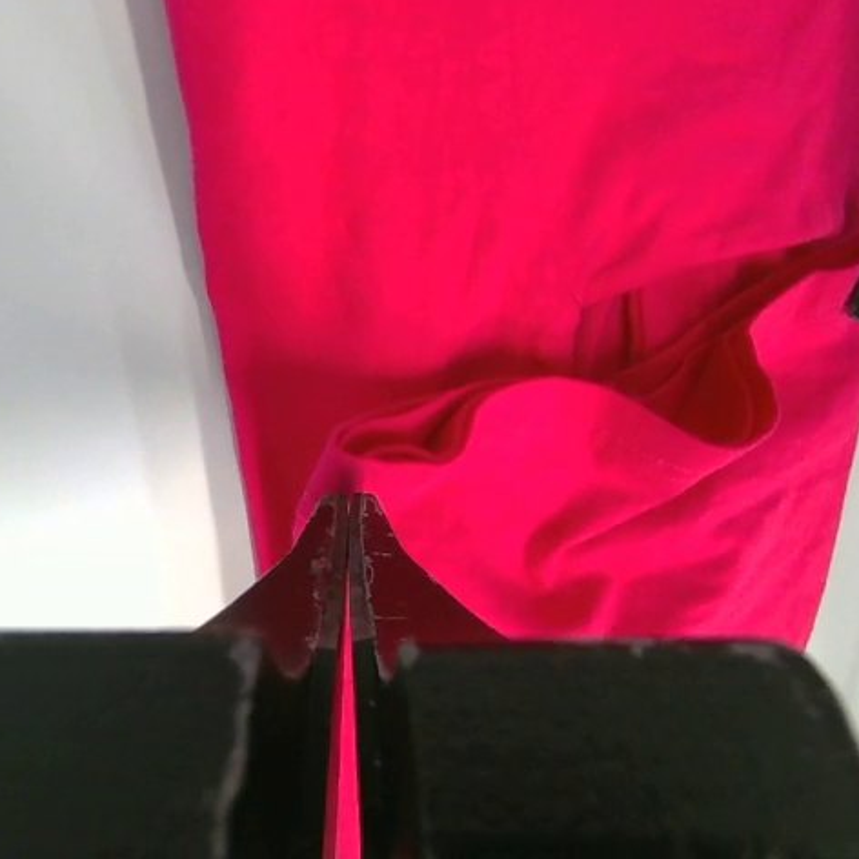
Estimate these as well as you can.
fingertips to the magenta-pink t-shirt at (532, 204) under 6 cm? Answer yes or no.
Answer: No
